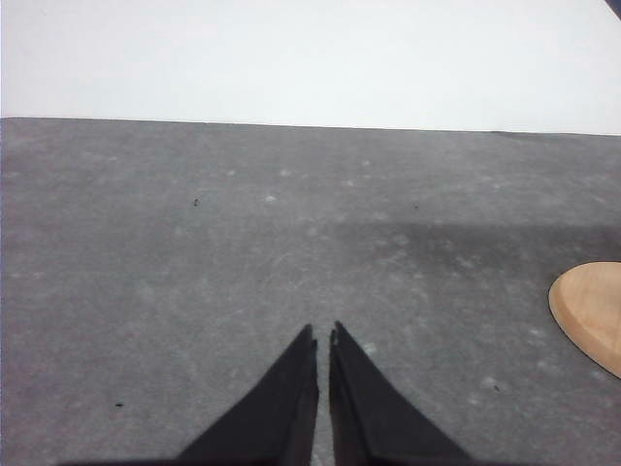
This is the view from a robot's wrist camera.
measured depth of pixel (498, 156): 25.3 inches
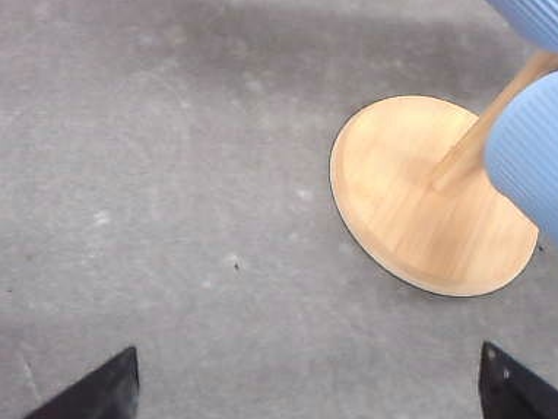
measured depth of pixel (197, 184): 16.0 inches
